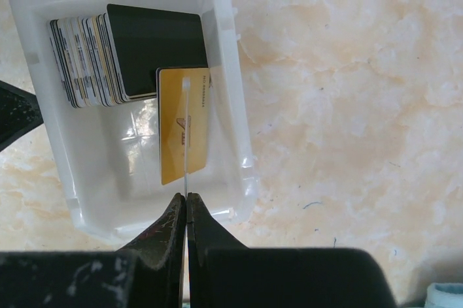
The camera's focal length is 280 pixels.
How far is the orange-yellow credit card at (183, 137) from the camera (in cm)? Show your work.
True span: about 8.3 cm
Endpoints: (183, 68), (183, 176)
Apparent span = 176 - 68 = 108 px
Distance from the camera = focal length * true span / apparent span = 280 * 8.3 / 108 = 21.5 cm
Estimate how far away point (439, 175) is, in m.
0.272
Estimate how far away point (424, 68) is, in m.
0.249
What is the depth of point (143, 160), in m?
0.252
